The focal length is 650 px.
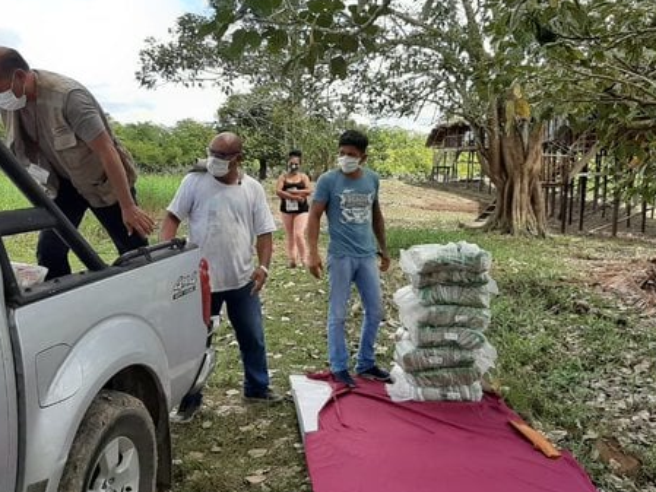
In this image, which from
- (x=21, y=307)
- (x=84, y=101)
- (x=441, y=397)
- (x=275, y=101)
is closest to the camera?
(x=21, y=307)

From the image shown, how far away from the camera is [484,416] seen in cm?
466

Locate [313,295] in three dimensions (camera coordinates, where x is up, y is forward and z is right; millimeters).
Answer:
(-680, 9036, -191)

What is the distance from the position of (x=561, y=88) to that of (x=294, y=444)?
3574 millimetres

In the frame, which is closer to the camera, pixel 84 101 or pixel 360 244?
pixel 84 101

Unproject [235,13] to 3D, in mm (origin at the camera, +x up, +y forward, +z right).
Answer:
(730, 2058, -287)

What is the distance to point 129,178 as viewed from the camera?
4.26 metres

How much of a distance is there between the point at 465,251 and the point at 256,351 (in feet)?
5.78

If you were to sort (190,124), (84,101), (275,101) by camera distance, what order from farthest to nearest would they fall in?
(190,124), (275,101), (84,101)

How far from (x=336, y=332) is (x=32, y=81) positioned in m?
2.76

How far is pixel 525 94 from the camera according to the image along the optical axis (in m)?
6.23

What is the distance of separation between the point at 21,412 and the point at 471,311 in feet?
11.1

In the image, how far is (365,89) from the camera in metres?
16.3

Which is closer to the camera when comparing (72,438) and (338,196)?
(72,438)

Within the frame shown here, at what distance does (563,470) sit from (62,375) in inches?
113

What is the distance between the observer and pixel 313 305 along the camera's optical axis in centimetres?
852

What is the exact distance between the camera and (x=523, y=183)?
17298 millimetres

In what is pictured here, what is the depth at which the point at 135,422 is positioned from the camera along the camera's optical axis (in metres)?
2.87

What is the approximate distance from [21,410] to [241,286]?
2.57 m

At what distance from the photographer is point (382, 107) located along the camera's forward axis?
54.1ft

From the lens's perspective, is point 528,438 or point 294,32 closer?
point 294,32

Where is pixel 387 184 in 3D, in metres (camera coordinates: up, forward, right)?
(3.93, 41.41, 3.85)

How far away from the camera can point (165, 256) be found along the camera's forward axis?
11.2ft
